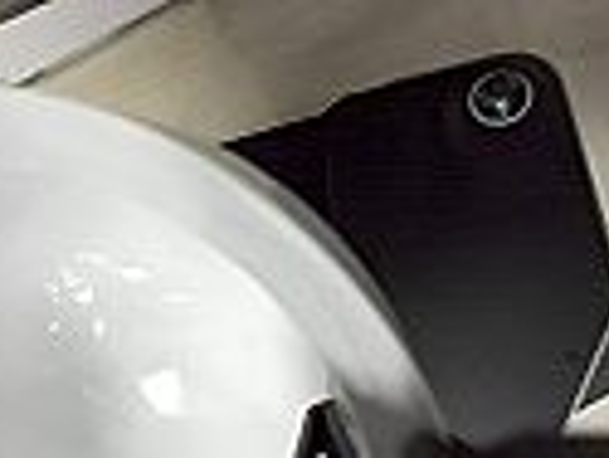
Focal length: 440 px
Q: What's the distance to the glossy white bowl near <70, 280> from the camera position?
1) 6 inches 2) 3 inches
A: 1)
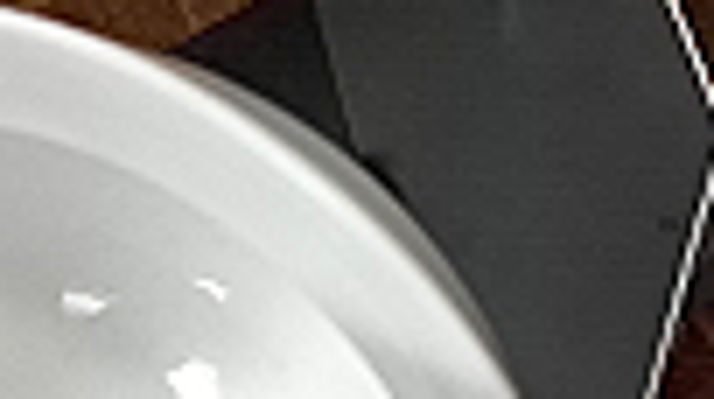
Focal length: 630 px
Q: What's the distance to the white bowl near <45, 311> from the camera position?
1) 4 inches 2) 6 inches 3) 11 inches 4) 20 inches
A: 2)
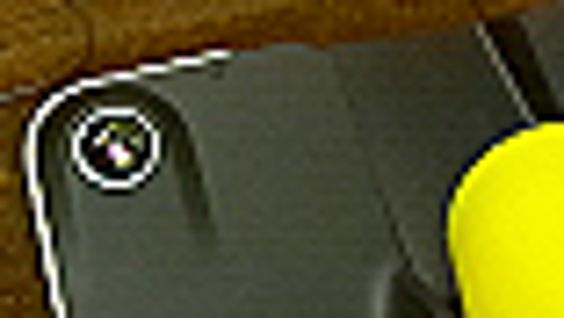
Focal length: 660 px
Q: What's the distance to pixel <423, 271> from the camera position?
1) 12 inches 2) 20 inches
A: 2)
